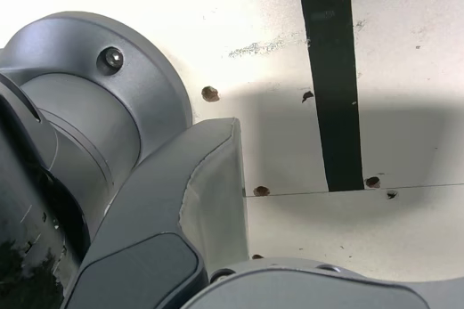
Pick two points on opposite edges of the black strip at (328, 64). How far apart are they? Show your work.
Real size ≈ 1.9 cm
Endpoints: (311, 66), (354, 62)
Size in the image = √((354 - 311)² + (66 - 62)²) = 43 px
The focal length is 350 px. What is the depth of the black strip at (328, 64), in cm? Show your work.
Depth = focal length × real size / size in the image = 350 × 1.9 / 43 = 15.5 cm
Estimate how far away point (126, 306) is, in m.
0.062
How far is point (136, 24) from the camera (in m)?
0.164
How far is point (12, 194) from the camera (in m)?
0.102
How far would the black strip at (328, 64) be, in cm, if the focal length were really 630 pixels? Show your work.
Depth = focal length × real size / size in the image = 630 × 1.9 / 43 = 27.8 cm
